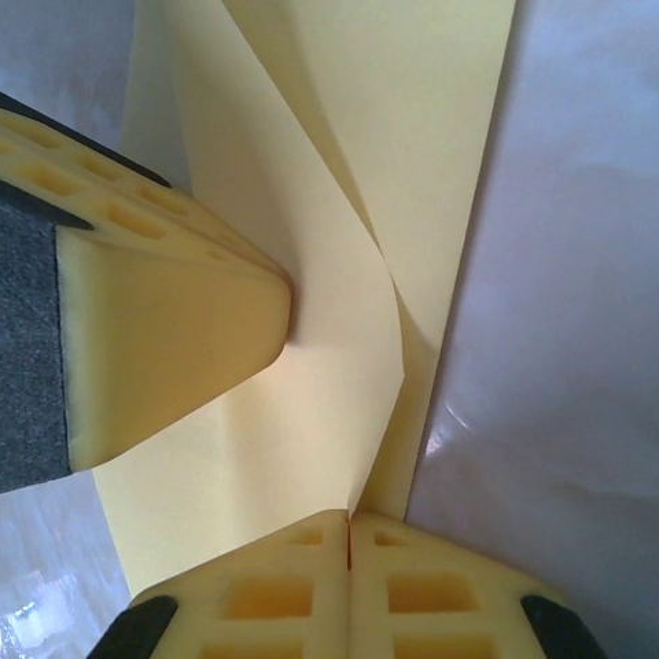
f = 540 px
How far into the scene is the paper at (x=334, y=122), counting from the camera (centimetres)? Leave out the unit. 8.8
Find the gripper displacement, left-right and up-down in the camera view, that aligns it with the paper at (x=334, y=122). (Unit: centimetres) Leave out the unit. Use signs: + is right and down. -0.2, -6.5
